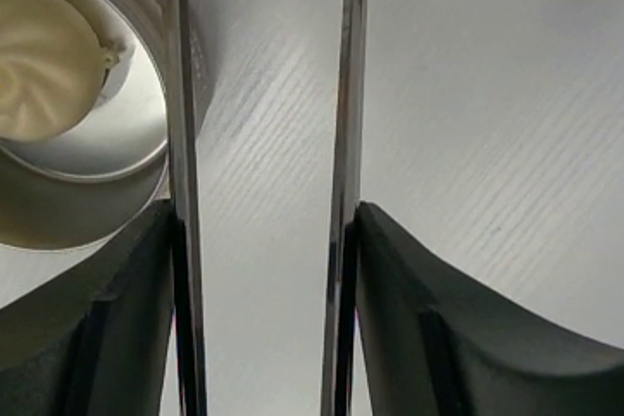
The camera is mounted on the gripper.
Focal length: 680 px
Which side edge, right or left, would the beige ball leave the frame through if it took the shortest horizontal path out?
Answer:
Left
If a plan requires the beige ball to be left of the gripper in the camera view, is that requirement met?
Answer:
Yes
